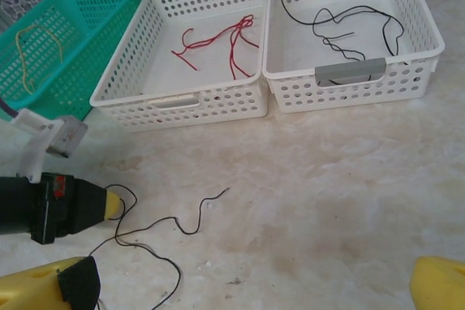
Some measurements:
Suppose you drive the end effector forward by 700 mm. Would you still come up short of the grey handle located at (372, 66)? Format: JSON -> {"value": false}
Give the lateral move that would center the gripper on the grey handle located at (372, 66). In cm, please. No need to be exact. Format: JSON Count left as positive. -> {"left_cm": -14}
